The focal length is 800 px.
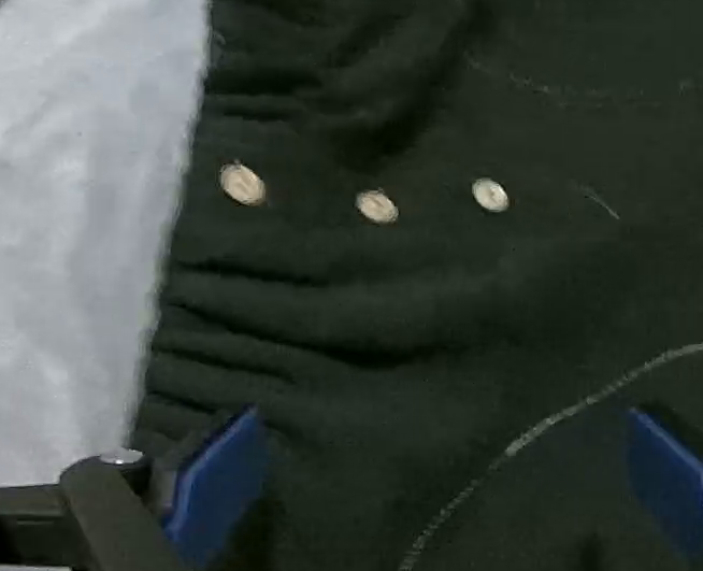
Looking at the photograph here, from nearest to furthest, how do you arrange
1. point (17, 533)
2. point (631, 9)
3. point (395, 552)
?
point (17, 533) < point (395, 552) < point (631, 9)

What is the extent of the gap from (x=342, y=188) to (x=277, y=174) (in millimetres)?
21

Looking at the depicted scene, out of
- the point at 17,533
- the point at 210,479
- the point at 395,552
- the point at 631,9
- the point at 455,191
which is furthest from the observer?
the point at 631,9

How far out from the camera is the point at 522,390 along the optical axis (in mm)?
229

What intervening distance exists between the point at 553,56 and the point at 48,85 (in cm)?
19.7

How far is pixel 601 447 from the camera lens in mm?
223

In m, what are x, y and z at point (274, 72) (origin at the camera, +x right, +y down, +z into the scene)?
(-0.025, -0.067, 0.247)

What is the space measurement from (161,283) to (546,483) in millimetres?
123

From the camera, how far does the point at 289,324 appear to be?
224 millimetres

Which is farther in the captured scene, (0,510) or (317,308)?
(317,308)

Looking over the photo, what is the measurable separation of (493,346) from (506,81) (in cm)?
10.5

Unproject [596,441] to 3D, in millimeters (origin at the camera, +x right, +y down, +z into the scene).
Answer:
(70, 46, 224)

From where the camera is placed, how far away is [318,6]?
10.18 inches

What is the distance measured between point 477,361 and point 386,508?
0.050 metres

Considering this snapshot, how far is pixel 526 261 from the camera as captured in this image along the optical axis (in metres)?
0.239

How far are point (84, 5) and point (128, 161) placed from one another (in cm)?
8.8

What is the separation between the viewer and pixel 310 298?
227 mm

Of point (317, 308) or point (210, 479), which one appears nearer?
point (210, 479)

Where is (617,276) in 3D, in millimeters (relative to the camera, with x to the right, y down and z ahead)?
(83, -2, 243)

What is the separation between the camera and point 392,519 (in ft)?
0.696

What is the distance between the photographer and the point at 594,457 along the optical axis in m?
0.222

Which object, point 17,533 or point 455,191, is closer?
point 17,533

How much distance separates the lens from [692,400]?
22.9 centimetres
